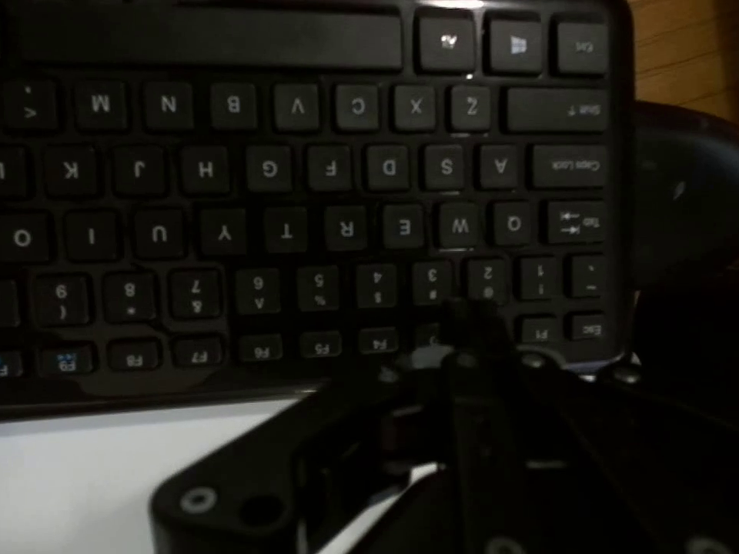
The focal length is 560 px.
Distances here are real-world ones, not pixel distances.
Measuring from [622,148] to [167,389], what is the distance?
17.3 centimetres

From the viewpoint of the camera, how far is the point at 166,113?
0.167 meters

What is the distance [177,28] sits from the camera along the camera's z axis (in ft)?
0.542

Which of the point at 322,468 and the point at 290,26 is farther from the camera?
the point at 290,26

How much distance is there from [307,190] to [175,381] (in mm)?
73

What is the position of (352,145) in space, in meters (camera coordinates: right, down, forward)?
(-0.005, -0.042, 0.180)

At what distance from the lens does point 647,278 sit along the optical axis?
0.306m

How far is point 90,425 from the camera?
19.2cm

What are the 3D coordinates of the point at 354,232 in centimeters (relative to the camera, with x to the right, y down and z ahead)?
(-0.5, -1.4, 18.0)

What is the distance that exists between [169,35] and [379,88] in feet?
0.211

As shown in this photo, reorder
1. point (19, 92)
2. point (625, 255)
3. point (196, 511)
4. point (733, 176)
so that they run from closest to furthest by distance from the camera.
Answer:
point (196, 511), point (19, 92), point (625, 255), point (733, 176)

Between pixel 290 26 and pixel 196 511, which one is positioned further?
pixel 290 26

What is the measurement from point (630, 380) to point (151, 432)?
15.5cm

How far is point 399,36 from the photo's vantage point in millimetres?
177

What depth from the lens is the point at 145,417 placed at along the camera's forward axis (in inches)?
7.69

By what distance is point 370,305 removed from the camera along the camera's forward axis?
0.183m

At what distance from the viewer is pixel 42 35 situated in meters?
0.159

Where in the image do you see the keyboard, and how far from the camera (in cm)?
(210,35), 16.7 cm
